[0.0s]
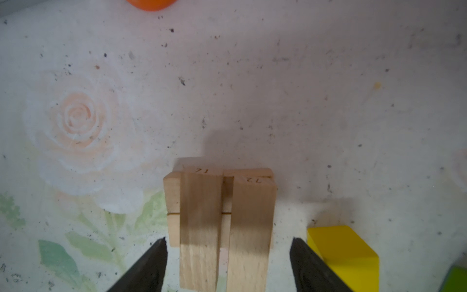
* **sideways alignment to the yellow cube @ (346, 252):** Right: 7 centimeters
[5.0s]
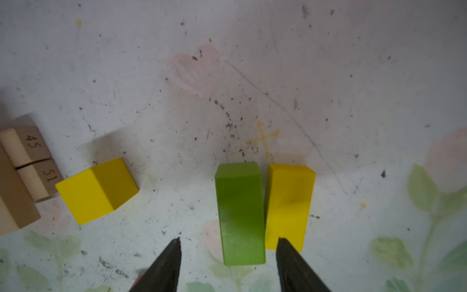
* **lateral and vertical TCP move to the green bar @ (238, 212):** Right: 1 centimeter and up: 1 centimeter
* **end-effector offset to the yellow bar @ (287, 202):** Right: 4 centimeters, up: 1 centimeter and forward: 3 centimeters
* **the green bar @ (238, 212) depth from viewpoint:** 10 centimeters
